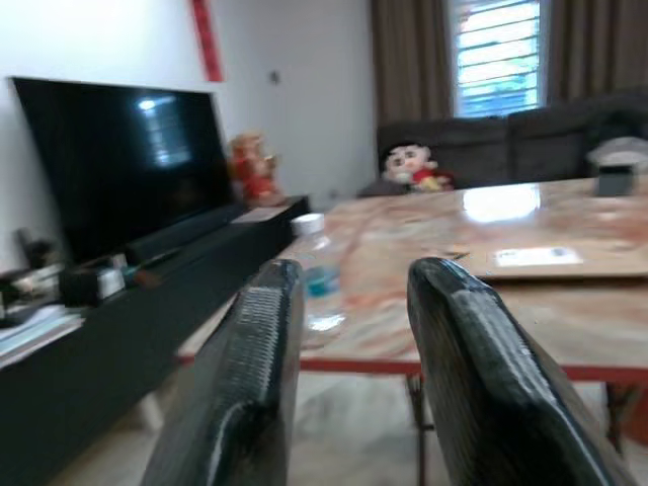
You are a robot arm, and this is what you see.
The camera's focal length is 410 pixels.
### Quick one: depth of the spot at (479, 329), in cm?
About 6.4 cm.

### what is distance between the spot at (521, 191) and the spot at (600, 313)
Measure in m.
About 0.677 m.

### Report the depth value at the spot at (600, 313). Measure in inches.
About 17.2 in.

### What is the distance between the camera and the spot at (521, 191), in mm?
About 1049 mm.

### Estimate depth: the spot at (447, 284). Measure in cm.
About 7.7 cm.

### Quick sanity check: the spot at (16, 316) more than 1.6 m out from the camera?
No.

